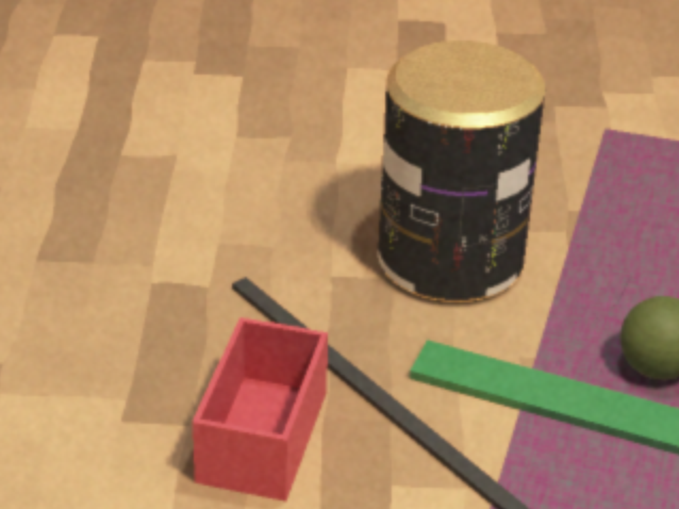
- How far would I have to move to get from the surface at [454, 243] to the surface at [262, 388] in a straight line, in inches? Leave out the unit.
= 4.6
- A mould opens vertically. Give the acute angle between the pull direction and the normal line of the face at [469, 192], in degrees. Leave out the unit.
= 90
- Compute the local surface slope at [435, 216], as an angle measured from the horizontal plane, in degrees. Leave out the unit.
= 90
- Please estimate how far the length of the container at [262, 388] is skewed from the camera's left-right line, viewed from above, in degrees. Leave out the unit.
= 77
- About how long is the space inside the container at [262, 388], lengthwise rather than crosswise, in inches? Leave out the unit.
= 2.6
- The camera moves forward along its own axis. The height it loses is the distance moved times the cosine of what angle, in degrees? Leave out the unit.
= 53
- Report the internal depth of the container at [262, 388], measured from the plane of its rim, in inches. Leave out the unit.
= 1.4
